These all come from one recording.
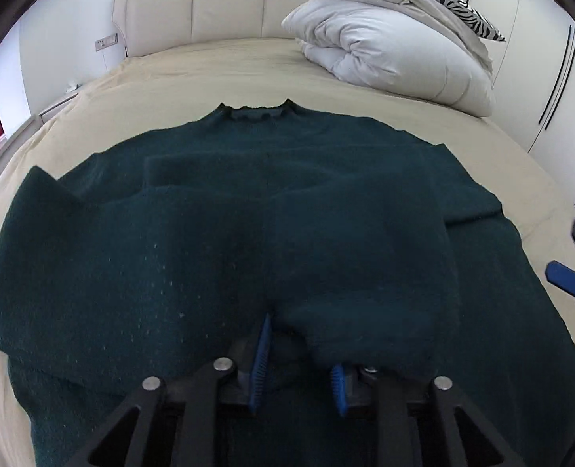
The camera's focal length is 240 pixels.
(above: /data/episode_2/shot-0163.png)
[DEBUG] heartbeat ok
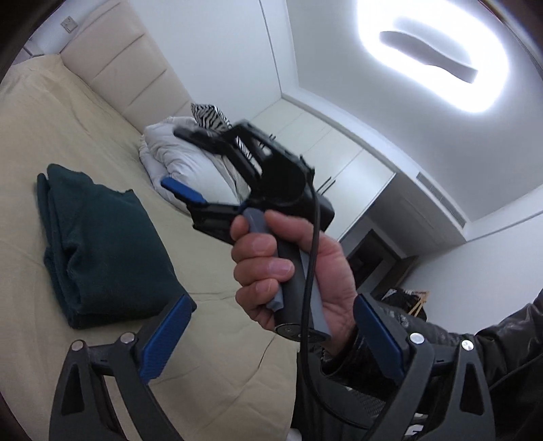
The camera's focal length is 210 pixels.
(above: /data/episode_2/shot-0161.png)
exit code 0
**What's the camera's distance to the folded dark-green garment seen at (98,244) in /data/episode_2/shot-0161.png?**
~7.7 inches

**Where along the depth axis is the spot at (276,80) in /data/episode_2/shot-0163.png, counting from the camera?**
~16.2 inches

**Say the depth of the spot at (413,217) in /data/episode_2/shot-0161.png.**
~99.6 inches

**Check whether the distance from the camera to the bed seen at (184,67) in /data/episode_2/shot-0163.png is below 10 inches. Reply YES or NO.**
NO

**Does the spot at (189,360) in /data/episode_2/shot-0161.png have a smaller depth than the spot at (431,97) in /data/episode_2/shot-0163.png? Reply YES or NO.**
YES

